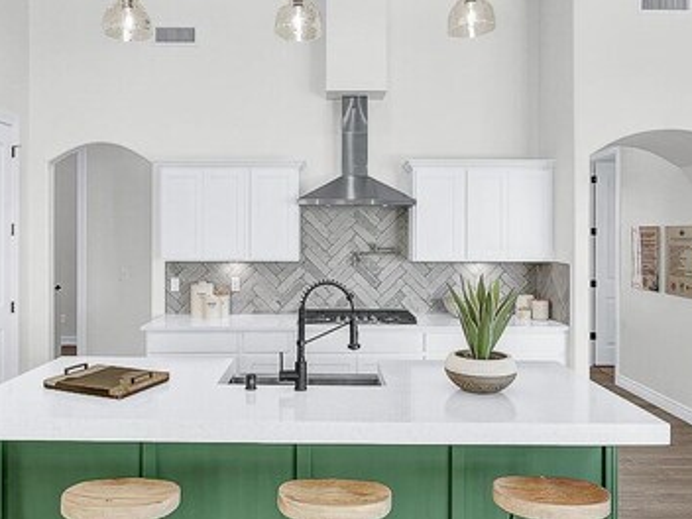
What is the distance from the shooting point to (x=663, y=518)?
152 inches

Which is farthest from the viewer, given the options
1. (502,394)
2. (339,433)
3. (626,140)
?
(626,140)

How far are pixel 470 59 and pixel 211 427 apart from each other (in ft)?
14.2

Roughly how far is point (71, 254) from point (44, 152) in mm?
3212

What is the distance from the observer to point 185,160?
560 centimetres

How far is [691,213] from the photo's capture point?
5.82 meters

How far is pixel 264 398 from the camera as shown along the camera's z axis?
2593 millimetres

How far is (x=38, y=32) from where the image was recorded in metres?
5.65

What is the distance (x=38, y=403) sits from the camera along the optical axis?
2.45 m

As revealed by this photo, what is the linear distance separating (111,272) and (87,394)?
5.35 meters

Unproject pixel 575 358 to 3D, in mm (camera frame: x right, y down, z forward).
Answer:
(1693, 735, 5117)

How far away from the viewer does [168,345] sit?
16.5ft

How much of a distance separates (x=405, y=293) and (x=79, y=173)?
4057 millimetres

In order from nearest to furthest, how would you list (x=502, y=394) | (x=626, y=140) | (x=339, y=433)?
(x=339, y=433) < (x=502, y=394) < (x=626, y=140)

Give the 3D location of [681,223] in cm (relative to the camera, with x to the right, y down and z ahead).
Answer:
(290, -31, 600)

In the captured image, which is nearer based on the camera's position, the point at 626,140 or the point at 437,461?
the point at 437,461

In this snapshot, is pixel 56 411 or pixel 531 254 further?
pixel 531 254

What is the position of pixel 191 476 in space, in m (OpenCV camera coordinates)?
(-0.58, 0.82, 2.58)

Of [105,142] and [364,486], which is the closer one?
[364,486]

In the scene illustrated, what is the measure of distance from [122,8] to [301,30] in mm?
788

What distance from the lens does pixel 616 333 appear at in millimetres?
7628

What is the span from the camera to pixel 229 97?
18.6 ft

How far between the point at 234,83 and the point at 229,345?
2.18 metres
